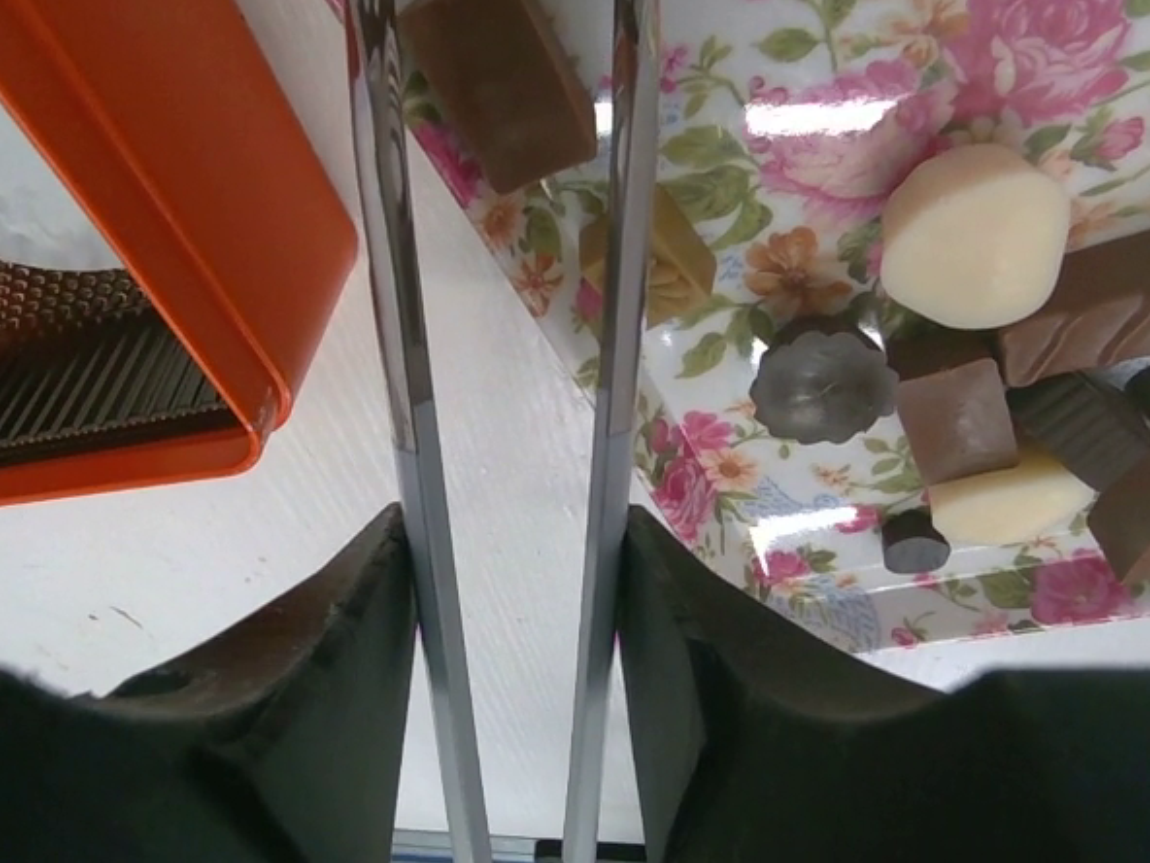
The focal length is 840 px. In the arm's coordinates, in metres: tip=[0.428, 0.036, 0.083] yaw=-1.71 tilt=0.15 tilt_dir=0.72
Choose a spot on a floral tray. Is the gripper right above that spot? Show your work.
Floral tray: at (871, 51)
Spot straight below the gripper: (543, 340)
Gap right in the image ≈ 0.055 m
Gap up in the image ≈ 0.059 m
Image right, in the arm's axes = (cos(yaw), sin(yaw)) = (cos(-1.71), sin(-1.71)) = (-0.139, -0.990)
Image up, in the arm's axes = (-sin(yaw), cos(yaw)) = (0.990, -0.139)
Move = gap right · image right + gap up · image up = 0.055 · (-0.139, -0.990) + 0.059 · (0.990, -0.139) = (0.051, -0.063) m
New position = tip + move = (0.428, 0.036) + (0.051, -0.063) = (0.479, -0.027) m
Distance to move = √(0.051² + (-0.063)²) = 0.081 m
Lined up (within 0.02 m)? 0.081 ≥ 0.02, so no
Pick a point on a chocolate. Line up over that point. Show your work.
Chocolate: at (1116, 313)
Spot straight below the gripper: (543, 340)
Gap right in the image ≈ 0.109 m
Gap up in the image ≈ 0.019 m
Image right, in the arm's axes = (cos(yaw), sin(yaw)) = (cos(-1.71), sin(-1.71)) = (-0.139, -0.990)
Image up, in the arm's axes = (-sin(yaw), cos(yaw)) = (0.990, -0.139)
Move = gap right · image right + gap up · image up = 0.109 · (-0.139, -0.990) + 0.019 · (0.990, -0.139) = (0.004, -0.111) m
New position = tip + move = (0.428, 0.036) + (0.004, -0.111) = (0.432, -0.075) m
Distance to move = √(0.004² + (-0.111)²) = 0.111 m
Lined up before moving (within 0.02 m)? 0.111 ≥ 0.02, so no
